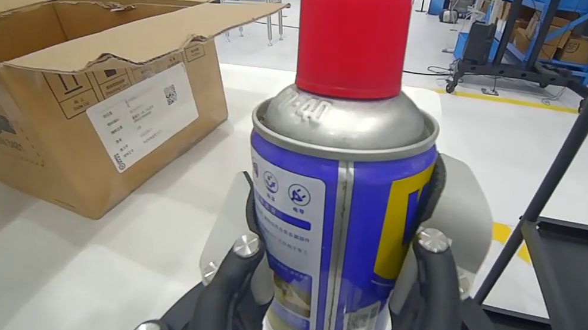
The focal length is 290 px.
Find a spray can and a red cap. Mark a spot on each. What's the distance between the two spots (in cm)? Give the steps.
Spray can: pixel (344, 152), depth: about 7.6 cm
Red cap: pixel (352, 41), depth: about 7.7 cm
Gap across the image: about 3.1 cm
Depth gap = 7.7 - 7.6 = 0.1 cm
Distance = sqrt(gap across the image^2 + depth gap^2) = sqrt(3.1^2 + 0.1^2) = 3.1 cm
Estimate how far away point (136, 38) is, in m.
0.209
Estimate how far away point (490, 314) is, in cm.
75.0
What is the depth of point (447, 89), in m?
2.260
